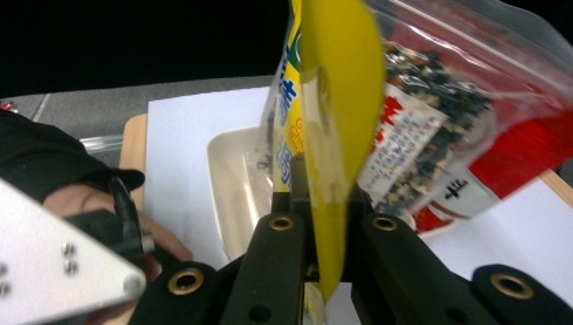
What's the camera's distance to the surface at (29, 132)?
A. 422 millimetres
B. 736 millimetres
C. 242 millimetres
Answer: C.
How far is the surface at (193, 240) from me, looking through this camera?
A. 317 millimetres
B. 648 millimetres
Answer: A.
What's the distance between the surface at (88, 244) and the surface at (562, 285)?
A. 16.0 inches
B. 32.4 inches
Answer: A.
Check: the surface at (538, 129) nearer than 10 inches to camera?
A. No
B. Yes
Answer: B.
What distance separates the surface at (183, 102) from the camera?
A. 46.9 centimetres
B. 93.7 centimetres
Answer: A.
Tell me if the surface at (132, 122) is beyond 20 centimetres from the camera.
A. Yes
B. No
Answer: A.
